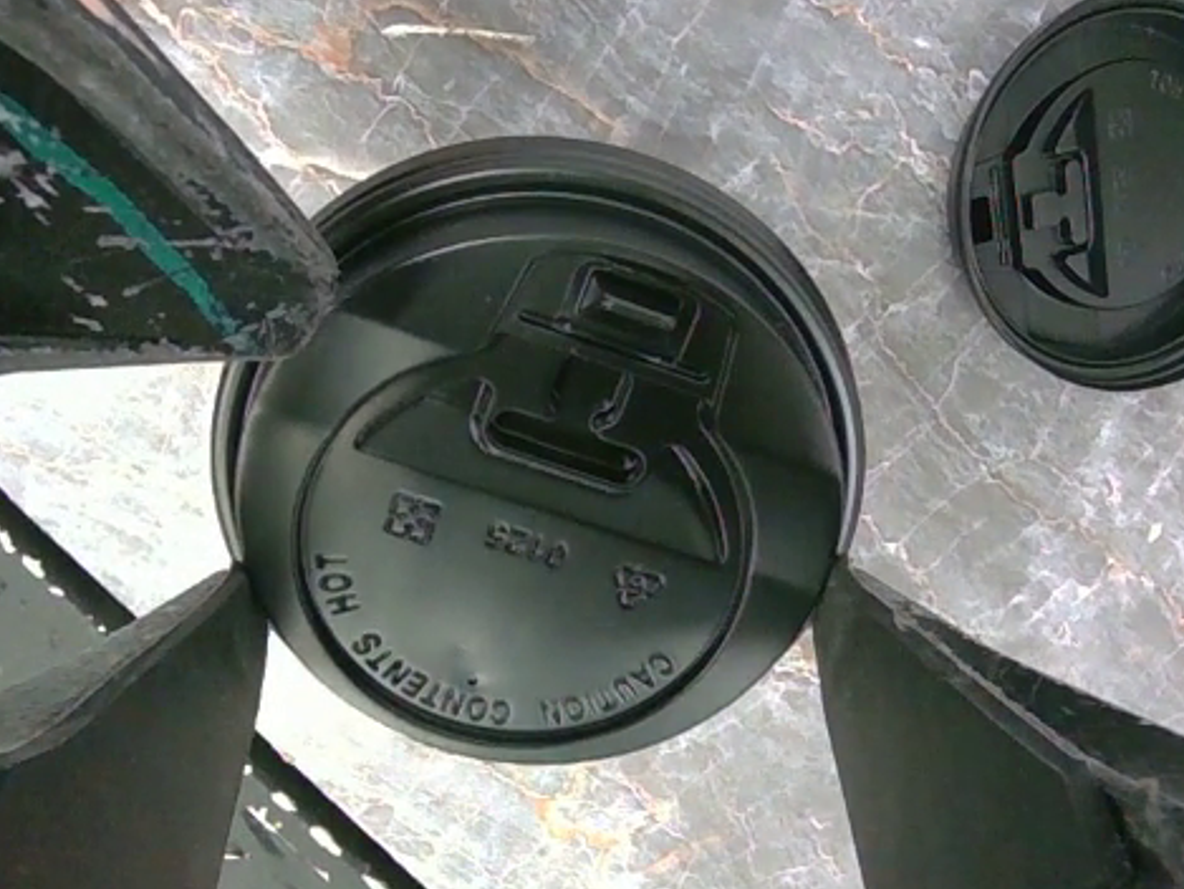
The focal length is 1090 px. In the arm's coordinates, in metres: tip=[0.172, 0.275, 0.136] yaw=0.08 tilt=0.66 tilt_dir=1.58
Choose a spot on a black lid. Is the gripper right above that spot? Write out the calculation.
Black lid: pixel (1139, 180)
Spot straight below the gripper: (538, 591)
Gap right in the picture ≈ 0.151 m
Gap up in the picture ≈ 0.058 m
Picture right, in the arm's axes = (cos(yaw), sin(yaw)) = (cos(0.08), sin(0.08)) = (0.997, 0.080)
Picture up, in the arm's axes = (-sin(yaw), cos(yaw)) = (-0.080, 0.997)
Move = gap right × picture right + gap up × picture up = 0.151 × (0.997, 0.080) + 0.058 × (-0.080, 0.997) = (0.146, 0.070) m
Target = tip + move = (0.172, 0.275) + (0.146, 0.070) = (0.318, 0.345) m
Length of the move = √(0.146² + 0.070²) = 0.162 m
Lined up (within 0.02 m)? 0.162 ≥ 0.02, so no
